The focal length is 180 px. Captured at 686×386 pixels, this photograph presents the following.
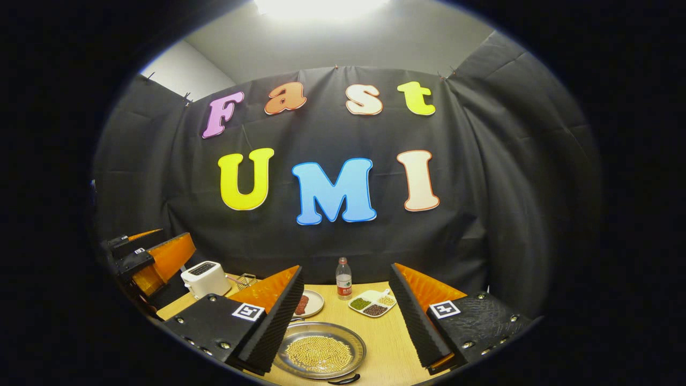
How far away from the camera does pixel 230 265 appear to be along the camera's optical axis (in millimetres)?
693

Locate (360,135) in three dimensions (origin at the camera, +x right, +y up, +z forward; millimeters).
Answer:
(71, 302, 704)

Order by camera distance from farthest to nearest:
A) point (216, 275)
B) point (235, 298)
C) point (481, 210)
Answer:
point (481, 210), point (216, 275), point (235, 298)

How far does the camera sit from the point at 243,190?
696 millimetres

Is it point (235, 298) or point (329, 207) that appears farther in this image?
point (329, 207)

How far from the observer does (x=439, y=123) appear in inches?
27.06

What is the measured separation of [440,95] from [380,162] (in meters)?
0.610

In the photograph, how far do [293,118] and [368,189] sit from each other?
0.507 m

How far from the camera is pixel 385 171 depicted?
0.704 m

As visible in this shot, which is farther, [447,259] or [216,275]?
[447,259]

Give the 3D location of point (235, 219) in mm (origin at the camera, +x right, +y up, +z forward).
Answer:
(-518, -121, 695)

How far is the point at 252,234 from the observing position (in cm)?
70.7

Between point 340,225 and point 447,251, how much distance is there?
1.768 feet

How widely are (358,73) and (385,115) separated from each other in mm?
361

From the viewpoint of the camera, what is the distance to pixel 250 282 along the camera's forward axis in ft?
2.091

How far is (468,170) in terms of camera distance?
66.0 centimetres

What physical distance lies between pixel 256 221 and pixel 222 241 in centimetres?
25.2

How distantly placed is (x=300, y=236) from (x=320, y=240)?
9.2 centimetres

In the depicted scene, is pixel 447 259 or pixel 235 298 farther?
pixel 447 259

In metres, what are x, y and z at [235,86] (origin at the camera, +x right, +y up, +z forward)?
(-0.681, 0.790, 0.692)

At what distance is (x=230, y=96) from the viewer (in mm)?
682

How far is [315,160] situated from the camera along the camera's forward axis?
0.708 m

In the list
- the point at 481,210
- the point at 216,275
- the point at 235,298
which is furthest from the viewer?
the point at 481,210
